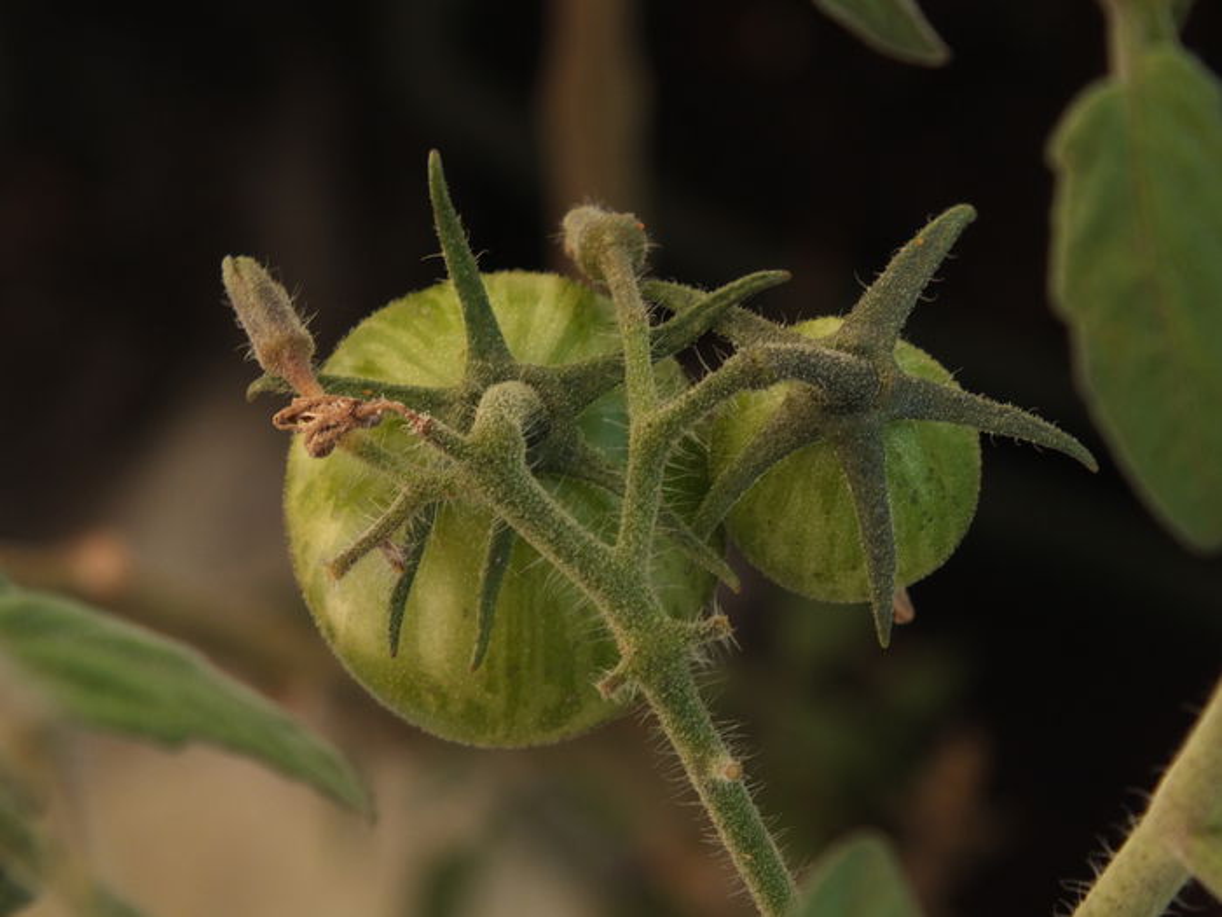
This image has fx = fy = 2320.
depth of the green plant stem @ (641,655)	5.2 inches
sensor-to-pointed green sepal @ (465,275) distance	5.4 inches
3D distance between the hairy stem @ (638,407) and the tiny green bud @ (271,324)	0.9 inches
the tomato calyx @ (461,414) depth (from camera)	5.6 inches
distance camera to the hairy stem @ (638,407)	5.4 inches
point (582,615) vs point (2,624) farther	point (582,615)
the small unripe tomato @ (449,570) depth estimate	5.7 inches
